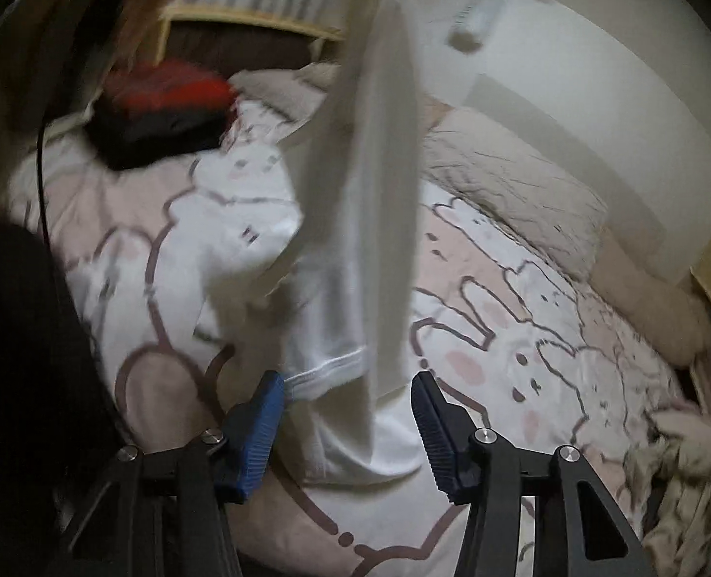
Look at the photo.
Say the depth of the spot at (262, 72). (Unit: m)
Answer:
Its depth is about 0.797 m.
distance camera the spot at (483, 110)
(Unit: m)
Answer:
It's about 1.081 m away.
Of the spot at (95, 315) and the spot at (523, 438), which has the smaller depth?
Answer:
The spot at (95, 315), by the look of it.
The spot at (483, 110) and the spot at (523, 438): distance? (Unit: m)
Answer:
Approximately 1.305 m.
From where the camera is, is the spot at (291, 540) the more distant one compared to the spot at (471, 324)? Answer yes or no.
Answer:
No.
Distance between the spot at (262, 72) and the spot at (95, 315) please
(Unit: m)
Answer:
roughly 0.965 m
